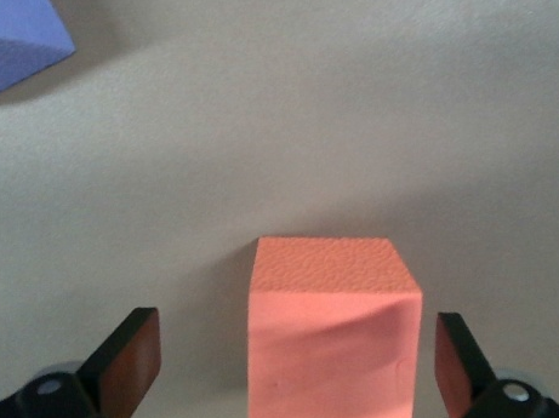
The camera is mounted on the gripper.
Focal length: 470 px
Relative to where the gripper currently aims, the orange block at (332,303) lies 12 millimetres right and 15 millimetres up.
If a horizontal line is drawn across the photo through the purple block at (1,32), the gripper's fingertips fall below it.
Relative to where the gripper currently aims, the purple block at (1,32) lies 92 millimetres left and 103 millimetres up.
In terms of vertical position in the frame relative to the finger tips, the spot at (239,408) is further down.
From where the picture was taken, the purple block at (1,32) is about 146 millimetres away.
